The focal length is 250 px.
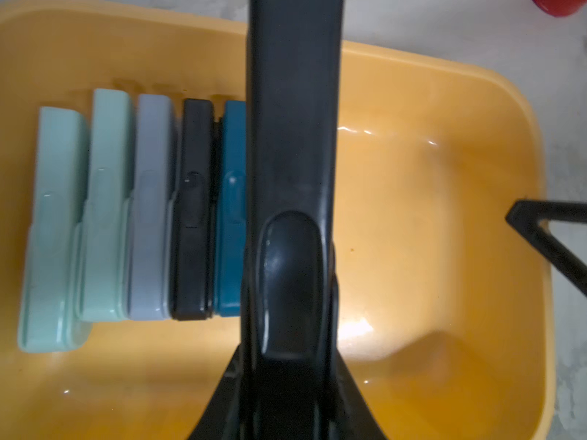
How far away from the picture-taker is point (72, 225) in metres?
0.146

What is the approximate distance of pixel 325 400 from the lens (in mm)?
67

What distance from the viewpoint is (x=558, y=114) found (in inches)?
10.24

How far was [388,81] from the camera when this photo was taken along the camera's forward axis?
0.169 m

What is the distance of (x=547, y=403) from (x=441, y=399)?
64 mm

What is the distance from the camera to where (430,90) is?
176mm

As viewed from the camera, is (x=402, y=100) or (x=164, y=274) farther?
(x=402, y=100)

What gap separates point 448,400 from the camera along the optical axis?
20.0 cm

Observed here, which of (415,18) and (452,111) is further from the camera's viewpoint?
(415,18)

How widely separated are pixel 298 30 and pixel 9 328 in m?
0.203

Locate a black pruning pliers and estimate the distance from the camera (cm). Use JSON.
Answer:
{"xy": [291, 114], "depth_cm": 5.8}

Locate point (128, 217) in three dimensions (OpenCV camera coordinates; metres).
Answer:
(-0.103, -0.002, 0.153)

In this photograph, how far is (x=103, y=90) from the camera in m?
0.151

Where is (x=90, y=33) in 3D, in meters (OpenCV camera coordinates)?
(-0.111, -0.096, 0.131)

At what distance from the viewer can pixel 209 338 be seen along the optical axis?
18.9cm

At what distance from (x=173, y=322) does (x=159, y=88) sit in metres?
0.159

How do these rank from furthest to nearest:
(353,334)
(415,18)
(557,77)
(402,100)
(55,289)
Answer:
1. (557,77)
2. (415,18)
3. (353,334)
4. (402,100)
5. (55,289)

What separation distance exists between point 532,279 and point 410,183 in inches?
4.09
